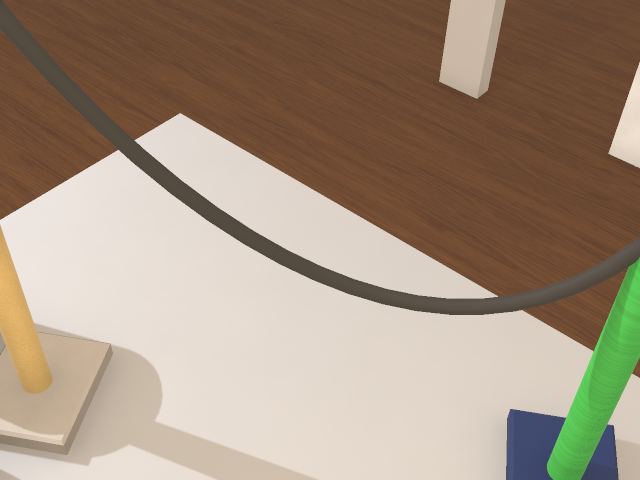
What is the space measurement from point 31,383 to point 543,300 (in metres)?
0.317

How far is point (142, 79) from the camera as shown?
2.021 meters

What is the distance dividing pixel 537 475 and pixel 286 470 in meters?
0.150

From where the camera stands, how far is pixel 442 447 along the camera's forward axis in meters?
0.518

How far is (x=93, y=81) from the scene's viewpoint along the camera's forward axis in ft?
6.594

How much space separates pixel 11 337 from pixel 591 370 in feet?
1.066

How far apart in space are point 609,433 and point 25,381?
36.4cm

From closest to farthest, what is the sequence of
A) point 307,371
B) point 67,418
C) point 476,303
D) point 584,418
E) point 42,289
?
point 476,303, point 584,418, point 67,418, point 307,371, point 42,289

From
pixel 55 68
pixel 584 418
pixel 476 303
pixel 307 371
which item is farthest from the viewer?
pixel 307 371

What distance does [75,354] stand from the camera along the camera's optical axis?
54.4 centimetres

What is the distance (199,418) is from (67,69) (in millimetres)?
1699

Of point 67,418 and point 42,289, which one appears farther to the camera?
point 42,289

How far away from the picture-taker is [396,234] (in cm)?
165.2

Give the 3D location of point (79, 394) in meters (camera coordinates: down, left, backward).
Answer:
(0.098, 0.152, -0.522)

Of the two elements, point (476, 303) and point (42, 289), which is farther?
point (42, 289)

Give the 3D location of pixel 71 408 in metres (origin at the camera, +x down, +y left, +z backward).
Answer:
(0.105, 0.155, -0.515)

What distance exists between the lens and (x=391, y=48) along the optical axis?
215.0 cm

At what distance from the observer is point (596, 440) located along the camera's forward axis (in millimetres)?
452

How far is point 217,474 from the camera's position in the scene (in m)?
0.501

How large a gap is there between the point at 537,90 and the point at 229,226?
177.0 centimetres

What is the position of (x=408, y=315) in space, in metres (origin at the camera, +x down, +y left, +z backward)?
(0.055, -0.064, -0.595)

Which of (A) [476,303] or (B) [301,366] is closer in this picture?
(A) [476,303]

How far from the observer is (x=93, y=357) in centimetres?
54.3
